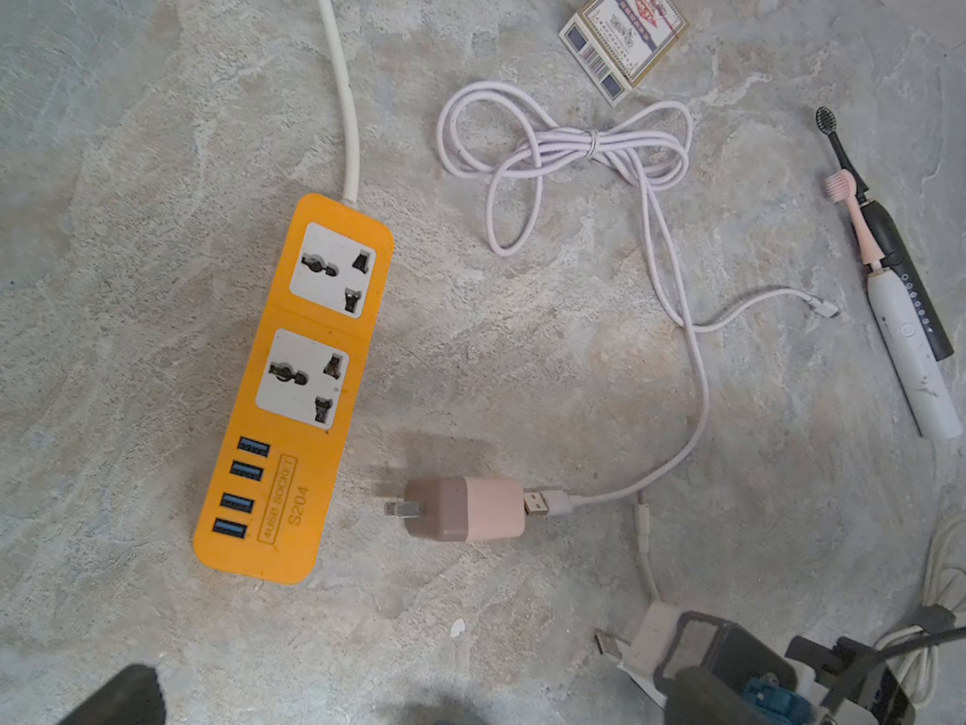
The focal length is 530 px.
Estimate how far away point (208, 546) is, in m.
0.200
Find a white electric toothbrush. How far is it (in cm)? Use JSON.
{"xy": [894, 311], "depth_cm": 42.1}
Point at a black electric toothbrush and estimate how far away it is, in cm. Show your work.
Location: (889, 238)
Edge pixels: (824, 107), (944, 358)
Apparent size = √((944 - 824)² + (358 - 107)²) = 278 px
Actual size ≈ 21.3 cm
Distance = focal length · actual size / apparent size = 530 · 21.3 / 278 = 40.6 cm
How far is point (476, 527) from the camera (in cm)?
23.0
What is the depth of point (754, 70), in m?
0.423
